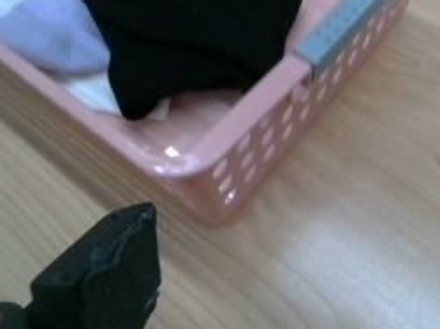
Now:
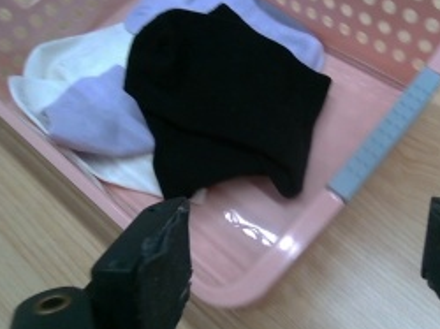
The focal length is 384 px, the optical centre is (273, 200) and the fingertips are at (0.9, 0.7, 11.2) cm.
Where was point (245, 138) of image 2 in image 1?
[209, 42]
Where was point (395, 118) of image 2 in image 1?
out of view
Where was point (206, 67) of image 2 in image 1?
out of view
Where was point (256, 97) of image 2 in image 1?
[221, 0]
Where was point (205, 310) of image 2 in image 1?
[165, 228]
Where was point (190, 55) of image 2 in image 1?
out of view
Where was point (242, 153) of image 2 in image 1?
[205, 60]
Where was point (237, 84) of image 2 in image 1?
out of view
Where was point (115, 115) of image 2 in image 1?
[66, 28]
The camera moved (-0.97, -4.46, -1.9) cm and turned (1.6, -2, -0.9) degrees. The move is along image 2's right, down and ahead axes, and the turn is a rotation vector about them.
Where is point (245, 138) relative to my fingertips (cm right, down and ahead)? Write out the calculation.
Match in image 1: (209, 42)
Lens distortion: small
Without the rotation = (209, 42) rotated by (-1.6, 2, 0.9) degrees = (226, 54)
Parallax in y = 54 − 138 = -84 px
Pixels from centre = 54 − 200 = -146 px
Depth = (focal length × move down − pixels from centre × move ahead) / parallax = (384 × (-4.46) − (-146) × (-1.9)) / (-84) = (-1712.64 − 277.4) / (-84) = -1990.04 / (-84) = 23.7 cm
Right of the camera = (x − centre x) × depth / focal length = (245 − 273) × 23.7 / 384 = -1.7 cm
Down from the camera = (y − centre y) × depth / focal length = (138 − 200) × 23.7 / 384 = -3.8 cm
Offset = (right, down, depth) − fingertips = (-1.7, -3.8, 23.7) − (0.9, 0.7, 11.2) = (-2.6, -4.5, 12.5) cm
Between the fingers? no
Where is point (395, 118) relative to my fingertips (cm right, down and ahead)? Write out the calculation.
Match in image 1: out of view, so can't triangulate
Estimated depth ≈ 16.9 cm
Right of the camera = (x − centre x) × depth / focal length = (395 − 273) × 16.9 / 384 = 5.4 cm
Down from the camera = (y − centre y) × depth / focal length = (118 − 200) × 16.9 / 384 = -3.6 cm
Offset = (right, down, depth) − fingertips = (5.4, -3.6, 16.9) − (0.9, 0.7, 11.2) = (4.5, -4.3, 5.7) cm
Between the fingers? no
